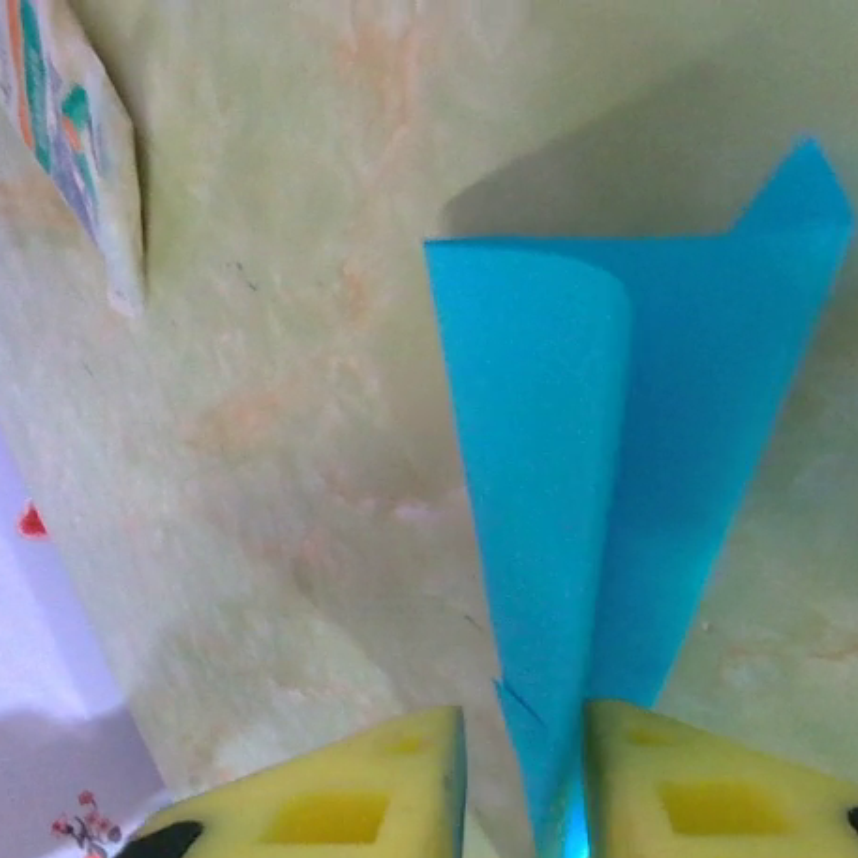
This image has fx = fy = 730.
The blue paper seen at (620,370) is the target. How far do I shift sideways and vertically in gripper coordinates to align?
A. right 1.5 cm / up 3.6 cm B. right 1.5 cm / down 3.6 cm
A
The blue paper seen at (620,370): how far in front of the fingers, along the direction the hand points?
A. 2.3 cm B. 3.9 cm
B
